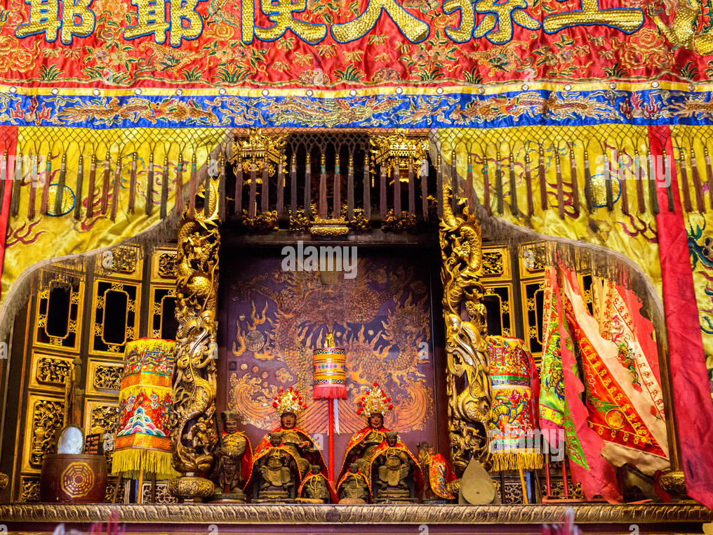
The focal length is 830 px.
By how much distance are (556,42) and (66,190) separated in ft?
10.6

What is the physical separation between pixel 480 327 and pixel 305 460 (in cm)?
142

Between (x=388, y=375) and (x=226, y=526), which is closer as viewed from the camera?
(x=226, y=526)

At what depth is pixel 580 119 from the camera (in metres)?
5.22

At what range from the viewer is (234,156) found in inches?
211

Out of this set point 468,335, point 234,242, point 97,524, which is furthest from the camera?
point 234,242

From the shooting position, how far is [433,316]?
618 centimetres

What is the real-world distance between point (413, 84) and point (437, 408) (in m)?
2.25

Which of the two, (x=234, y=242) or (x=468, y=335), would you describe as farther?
(x=234, y=242)

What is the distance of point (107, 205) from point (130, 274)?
1123mm

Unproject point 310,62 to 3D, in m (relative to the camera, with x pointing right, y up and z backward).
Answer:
(-0.30, 1.32, -5.38)

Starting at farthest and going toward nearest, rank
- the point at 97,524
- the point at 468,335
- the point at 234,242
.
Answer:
1. the point at 234,242
2. the point at 468,335
3. the point at 97,524

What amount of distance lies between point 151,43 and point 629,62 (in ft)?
10.00

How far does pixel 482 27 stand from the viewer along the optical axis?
17.9 ft

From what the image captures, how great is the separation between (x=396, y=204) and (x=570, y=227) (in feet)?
3.52

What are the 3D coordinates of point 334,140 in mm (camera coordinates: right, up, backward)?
(-147, 832, -5480)

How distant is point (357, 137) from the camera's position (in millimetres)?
5492

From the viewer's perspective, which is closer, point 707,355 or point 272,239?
point 707,355

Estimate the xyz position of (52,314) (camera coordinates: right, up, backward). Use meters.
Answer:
(-2.13, -0.33, -5.72)

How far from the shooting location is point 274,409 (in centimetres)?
592

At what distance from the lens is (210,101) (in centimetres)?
524

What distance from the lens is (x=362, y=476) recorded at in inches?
208

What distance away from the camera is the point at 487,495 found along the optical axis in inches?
188
